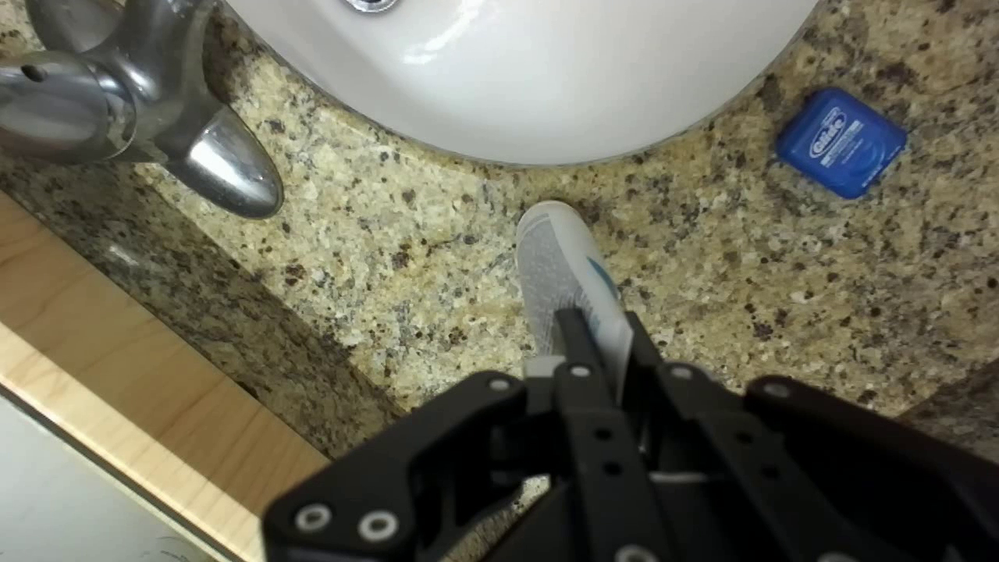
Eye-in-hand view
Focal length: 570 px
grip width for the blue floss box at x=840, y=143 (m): 0.049
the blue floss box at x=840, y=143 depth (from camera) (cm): 28.4
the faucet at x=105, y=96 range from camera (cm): 24.8
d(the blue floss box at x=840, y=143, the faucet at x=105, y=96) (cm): 34.2
